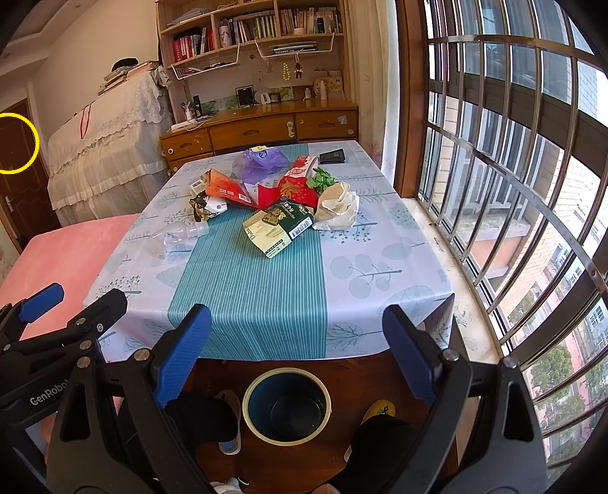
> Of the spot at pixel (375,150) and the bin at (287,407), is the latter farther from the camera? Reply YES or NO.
NO
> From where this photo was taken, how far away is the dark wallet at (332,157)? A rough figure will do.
approx. 63 cm
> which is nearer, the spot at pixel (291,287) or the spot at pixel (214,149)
the spot at pixel (291,287)
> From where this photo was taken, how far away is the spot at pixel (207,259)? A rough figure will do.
approx. 38 cm
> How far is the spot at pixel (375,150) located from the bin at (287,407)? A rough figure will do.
approx. 110 cm
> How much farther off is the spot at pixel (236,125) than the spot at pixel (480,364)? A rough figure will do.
approx. 110 cm
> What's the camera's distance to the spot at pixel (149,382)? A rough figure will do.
approx. 6 cm
